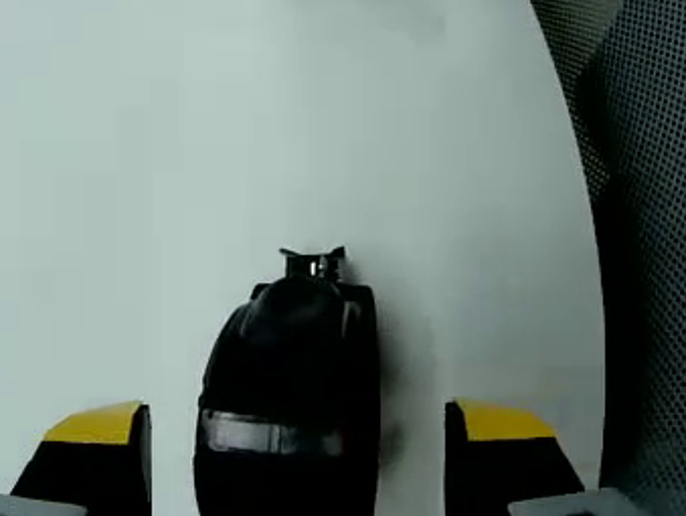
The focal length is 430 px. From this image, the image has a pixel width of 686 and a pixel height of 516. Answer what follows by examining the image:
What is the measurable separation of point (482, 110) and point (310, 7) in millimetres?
110

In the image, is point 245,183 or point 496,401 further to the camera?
point 245,183

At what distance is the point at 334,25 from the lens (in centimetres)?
20.2

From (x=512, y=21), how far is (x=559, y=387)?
0.184 meters

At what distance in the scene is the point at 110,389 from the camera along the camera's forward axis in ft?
0.599

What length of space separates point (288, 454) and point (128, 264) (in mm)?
143

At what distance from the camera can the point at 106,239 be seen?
19.6 centimetres

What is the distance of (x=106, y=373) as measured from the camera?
0.605 ft

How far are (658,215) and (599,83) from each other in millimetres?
76

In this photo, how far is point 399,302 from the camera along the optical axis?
6.97 inches

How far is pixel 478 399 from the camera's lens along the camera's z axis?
0.167m

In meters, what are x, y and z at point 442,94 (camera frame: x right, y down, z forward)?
(0.048, -0.077, 0.190)

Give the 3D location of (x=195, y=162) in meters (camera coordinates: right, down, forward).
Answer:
(-0.072, -0.045, 0.197)

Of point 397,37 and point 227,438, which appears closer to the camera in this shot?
point 227,438

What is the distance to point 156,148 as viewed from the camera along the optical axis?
0.201m

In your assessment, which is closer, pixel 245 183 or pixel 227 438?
pixel 227 438

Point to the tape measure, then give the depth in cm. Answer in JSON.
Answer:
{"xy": [286, 423], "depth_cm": 9.3}

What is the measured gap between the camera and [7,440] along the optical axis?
0.183 metres
